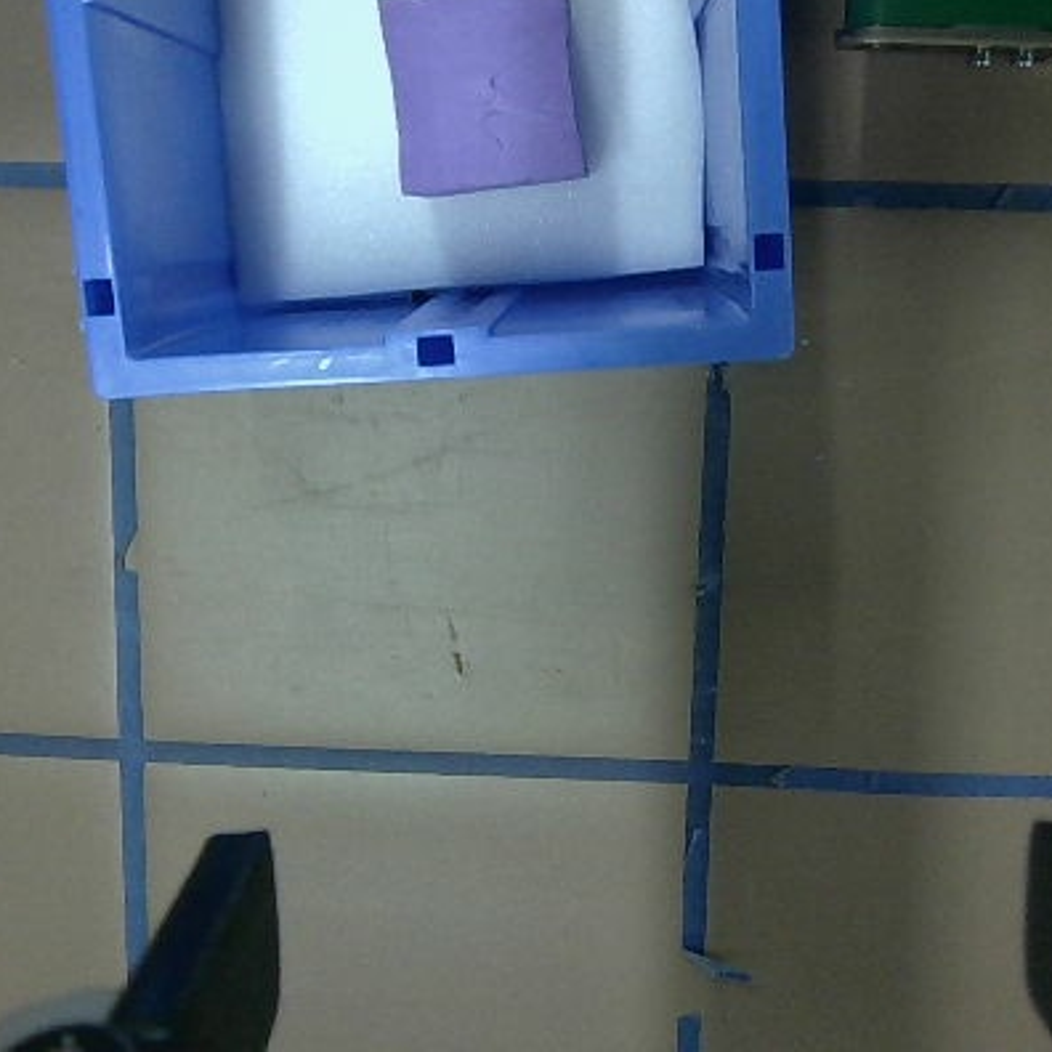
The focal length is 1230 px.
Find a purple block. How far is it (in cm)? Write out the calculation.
Position in the image: (482, 91)
Endpoints: (393, 98), (572, 79)
Apparent size = √((572 − 393)² + (98 − 79)²) = 180 px
True size ≈ 5.6 cm
Depth = focal length × true size / apparent size = 1230 × 5.6 / 180 = 38.3 cm
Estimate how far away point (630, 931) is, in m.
0.53
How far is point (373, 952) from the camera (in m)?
0.54
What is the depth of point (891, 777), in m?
0.51
